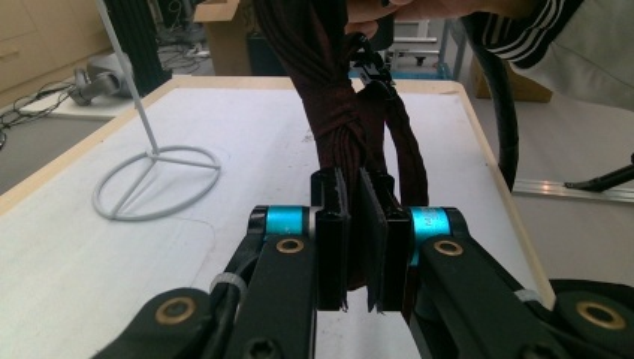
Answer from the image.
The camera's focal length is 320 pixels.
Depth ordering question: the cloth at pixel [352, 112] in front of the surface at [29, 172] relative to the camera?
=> Yes.
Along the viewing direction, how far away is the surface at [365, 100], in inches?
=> Estimated at 5 in.
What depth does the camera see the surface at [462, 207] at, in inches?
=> I'd estimate 12 in.
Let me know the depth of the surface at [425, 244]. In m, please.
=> Depth: 0.07 m.
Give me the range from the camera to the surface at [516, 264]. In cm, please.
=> Looks like 26 cm.
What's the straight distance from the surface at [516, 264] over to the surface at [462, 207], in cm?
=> ~7 cm
